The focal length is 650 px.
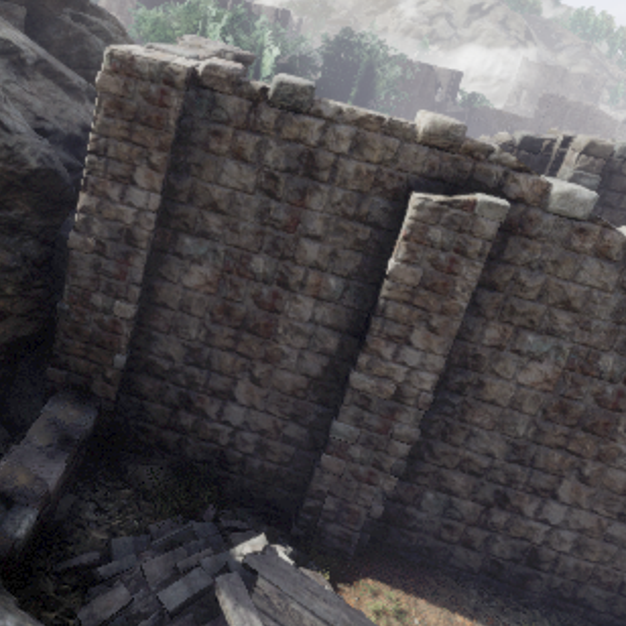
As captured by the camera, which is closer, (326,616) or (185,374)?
(326,616)

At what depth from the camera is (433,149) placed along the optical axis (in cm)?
984

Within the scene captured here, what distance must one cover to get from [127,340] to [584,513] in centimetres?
833

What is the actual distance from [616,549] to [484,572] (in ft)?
7.30

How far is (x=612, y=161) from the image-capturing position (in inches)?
753

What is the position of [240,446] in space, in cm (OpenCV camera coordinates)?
(-137, 234, 1213)

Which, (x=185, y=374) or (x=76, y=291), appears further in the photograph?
(x=185, y=374)

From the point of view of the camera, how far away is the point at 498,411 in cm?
1162

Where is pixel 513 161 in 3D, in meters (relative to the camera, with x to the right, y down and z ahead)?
(2.92, -2.30, 9.90)

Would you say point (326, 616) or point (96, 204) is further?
point (96, 204)

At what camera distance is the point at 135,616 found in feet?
30.4

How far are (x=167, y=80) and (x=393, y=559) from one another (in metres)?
9.28

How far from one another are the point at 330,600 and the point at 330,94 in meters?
53.2

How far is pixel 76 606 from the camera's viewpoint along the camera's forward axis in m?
9.29

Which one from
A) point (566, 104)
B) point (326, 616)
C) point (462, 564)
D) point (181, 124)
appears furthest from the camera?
point (566, 104)

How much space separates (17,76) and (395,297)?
956 cm

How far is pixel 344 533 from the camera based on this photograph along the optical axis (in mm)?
12132

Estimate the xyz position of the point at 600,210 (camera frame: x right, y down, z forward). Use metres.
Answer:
(8.12, -3.09, 19.71)

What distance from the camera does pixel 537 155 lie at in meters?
19.1

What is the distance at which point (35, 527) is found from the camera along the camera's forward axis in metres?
9.27

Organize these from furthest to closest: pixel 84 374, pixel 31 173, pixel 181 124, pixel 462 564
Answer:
pixel 462 564, pixel 84 374, pixel 31 173, pixel 181 124

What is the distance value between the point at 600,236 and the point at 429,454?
14.9ft

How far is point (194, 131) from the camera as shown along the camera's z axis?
977 cm
